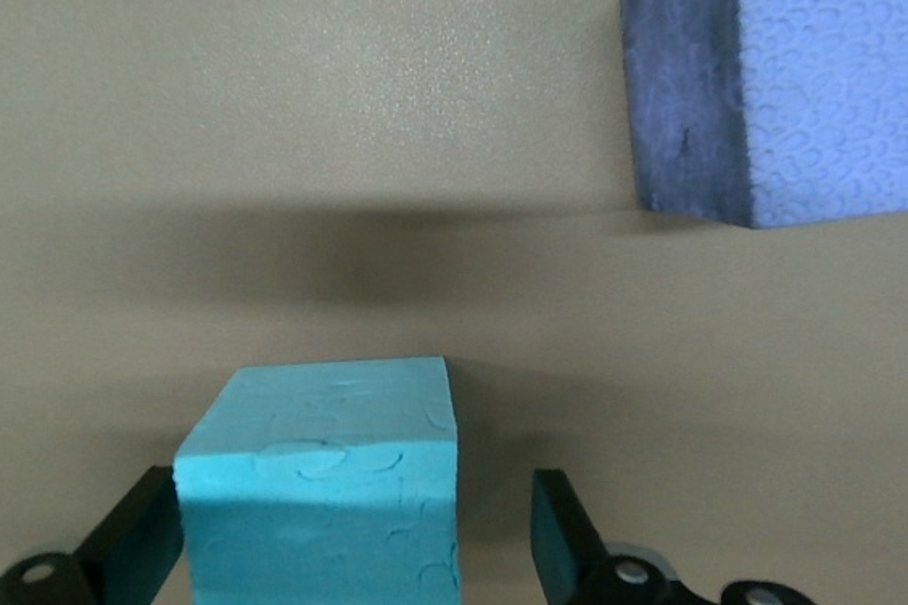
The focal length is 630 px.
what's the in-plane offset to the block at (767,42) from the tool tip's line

3.1 inches right, 4.1 inches up

